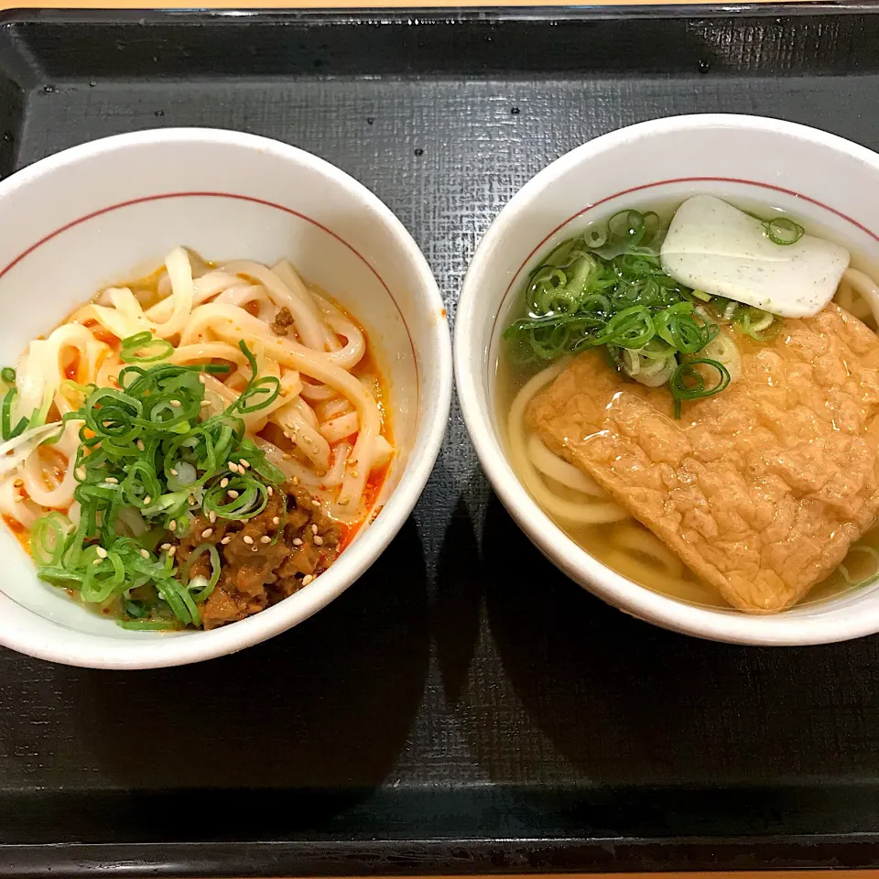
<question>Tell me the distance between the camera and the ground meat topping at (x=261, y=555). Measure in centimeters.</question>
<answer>33.4 centimetres.</answer>
